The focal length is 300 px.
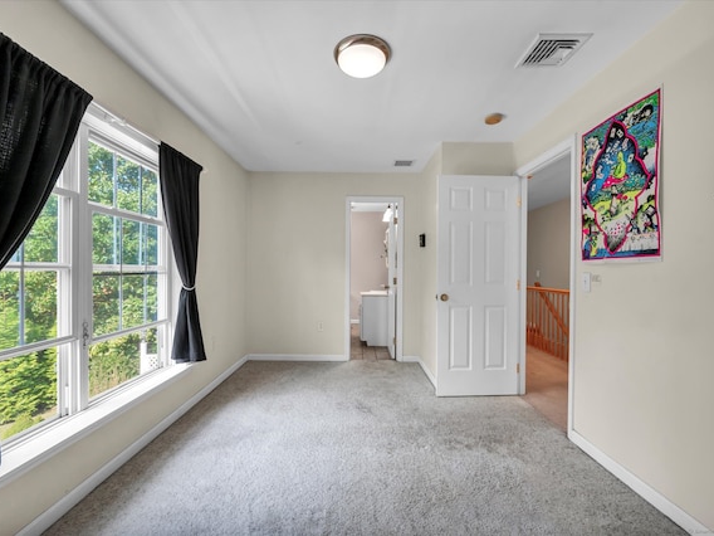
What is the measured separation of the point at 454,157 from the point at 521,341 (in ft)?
6.38

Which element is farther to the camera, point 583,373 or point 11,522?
point 583,373

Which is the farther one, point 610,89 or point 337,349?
point 337,349

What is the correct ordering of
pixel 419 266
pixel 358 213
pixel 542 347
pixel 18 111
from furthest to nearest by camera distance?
1. pixel 358 213
2. pixel 542 347
3. pixel 419 266
4. pixel 18 111

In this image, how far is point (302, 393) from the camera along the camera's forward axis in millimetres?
2997

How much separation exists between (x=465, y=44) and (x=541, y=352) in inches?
173

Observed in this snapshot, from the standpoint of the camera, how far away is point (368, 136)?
9.57ft

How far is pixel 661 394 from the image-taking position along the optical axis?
5.19 ft

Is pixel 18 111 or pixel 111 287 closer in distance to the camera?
pixel 18 111

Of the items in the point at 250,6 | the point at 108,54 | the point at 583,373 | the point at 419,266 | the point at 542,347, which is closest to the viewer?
the point at 250,6

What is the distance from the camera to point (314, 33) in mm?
1621

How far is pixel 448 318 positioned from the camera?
2957mm

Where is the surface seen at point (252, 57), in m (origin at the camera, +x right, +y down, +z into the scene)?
(-0.63, -1.26, 1.80)

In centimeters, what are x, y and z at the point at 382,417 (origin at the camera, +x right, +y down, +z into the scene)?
(22, 126, 255)

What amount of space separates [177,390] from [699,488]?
3.22 meters

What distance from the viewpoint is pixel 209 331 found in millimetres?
2991

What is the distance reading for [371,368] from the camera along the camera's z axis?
377 cm

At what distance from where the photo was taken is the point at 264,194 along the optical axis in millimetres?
4031

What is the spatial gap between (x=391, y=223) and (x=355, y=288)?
248cm

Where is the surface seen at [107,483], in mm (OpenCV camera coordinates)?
(-1423, 1229, 1698)

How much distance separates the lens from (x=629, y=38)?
66.4 inches

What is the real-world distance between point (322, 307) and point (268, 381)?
3.82 feet

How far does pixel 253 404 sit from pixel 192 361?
679 mm
